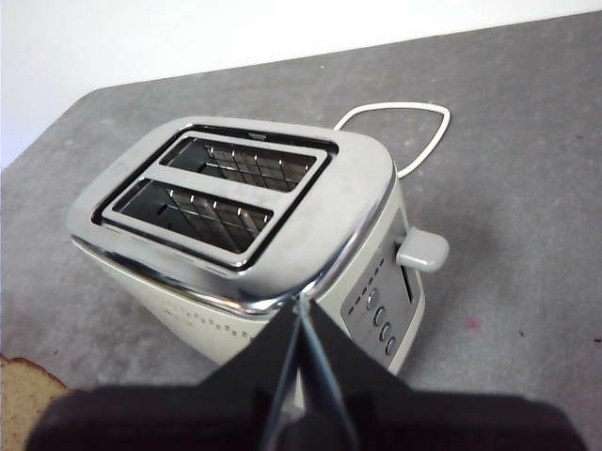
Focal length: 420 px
Determine if the toaster located at (224,220) is positioned left of the end effector.
yes

Determine if the grey button located at (386,333) is positioned left of the end effector.
no

Which direction along the image's vertical axis must the gripper shift to point at the grey button located at (386,333)? Answer in a sentence.
I'd say down.

